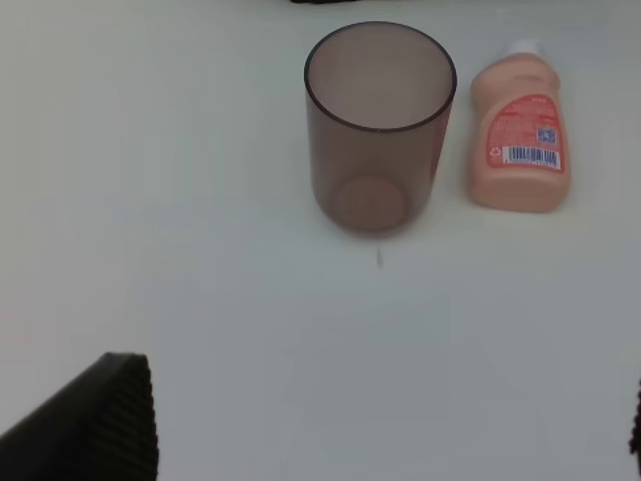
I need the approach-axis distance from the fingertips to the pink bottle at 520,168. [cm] 28.2 cm.
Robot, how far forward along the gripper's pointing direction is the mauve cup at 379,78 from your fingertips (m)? 0.262 m.
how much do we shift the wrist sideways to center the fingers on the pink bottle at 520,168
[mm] 75 mm to the right.
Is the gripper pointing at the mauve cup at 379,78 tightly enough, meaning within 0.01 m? No.
